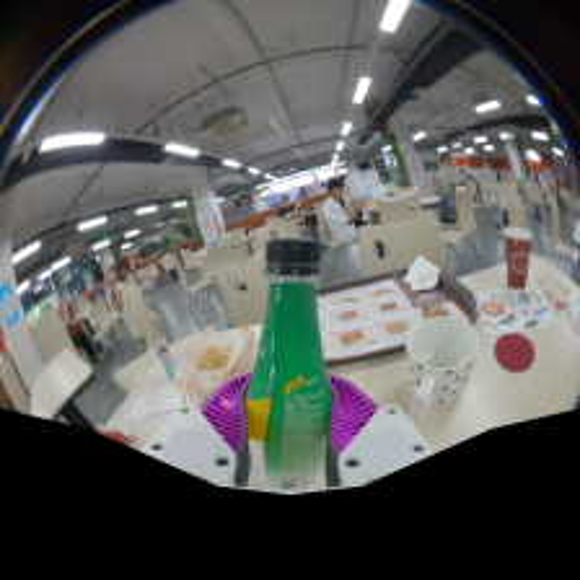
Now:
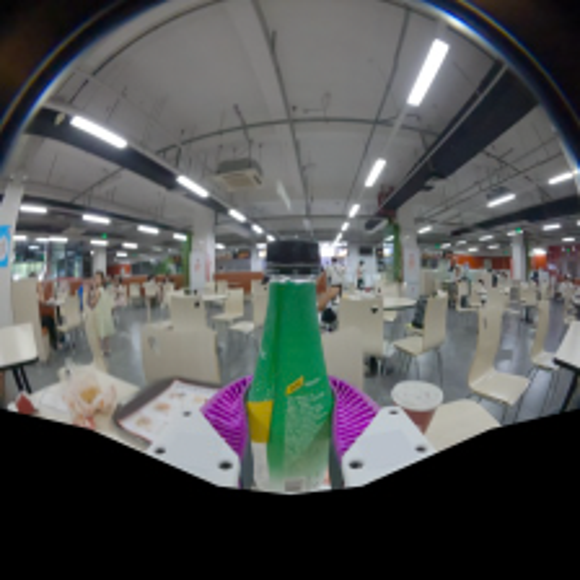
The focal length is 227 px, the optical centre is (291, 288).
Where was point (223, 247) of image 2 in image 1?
[223, 199]
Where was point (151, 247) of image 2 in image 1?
[153, 226]
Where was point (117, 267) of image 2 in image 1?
[127, 260]
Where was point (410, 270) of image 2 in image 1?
[415, 175]
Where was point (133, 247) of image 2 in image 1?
[136, 233]
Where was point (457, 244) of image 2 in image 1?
[452, 147]
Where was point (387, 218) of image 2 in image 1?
[379, 130]
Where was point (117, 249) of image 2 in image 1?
[121, 243]
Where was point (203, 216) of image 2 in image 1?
[196, 176]
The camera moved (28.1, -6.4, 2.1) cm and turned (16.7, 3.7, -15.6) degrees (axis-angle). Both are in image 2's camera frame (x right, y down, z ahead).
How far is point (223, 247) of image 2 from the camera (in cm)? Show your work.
In image 1: (223, 199)
Lens distortion: too large to triangulate
Depth ≈ 746.3 cm
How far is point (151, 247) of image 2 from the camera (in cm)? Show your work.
In image 1: (153, 226)
Lens distortion: too large to triangulate
Depth ≈ 685.0 cm
